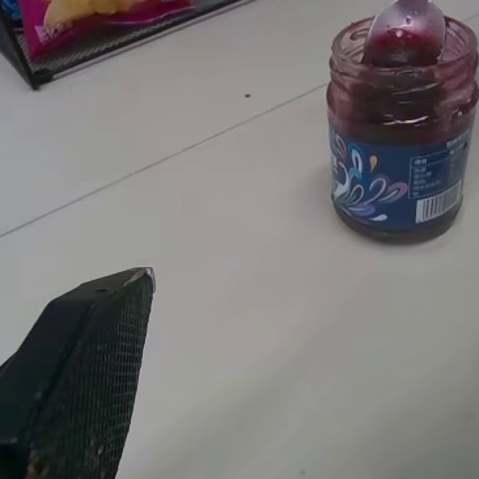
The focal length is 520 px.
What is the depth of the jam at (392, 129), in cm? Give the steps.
Physical size ≈ 5.3 cm
Edge pixels: (330, 131), (472, 128)
Apparent size = √((472 - 330)² + (131 - 128)²) = 142 px
Distance = focal length × physical size / apparent size = 520 × 5.3 / 142 = 19.4 cm
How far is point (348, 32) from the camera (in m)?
0.196
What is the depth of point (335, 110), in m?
0.194
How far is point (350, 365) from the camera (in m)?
0.181
